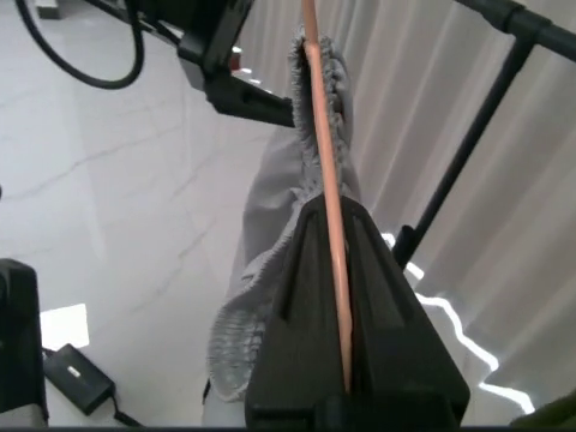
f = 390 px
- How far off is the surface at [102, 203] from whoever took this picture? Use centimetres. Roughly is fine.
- 167 cm
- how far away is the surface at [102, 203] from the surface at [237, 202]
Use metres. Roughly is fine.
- 0.58 m
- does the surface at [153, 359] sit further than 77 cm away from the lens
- yes
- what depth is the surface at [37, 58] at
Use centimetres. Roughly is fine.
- 241 cm
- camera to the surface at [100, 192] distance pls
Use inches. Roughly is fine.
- 67 in
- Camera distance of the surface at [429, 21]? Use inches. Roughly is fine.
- 52 in
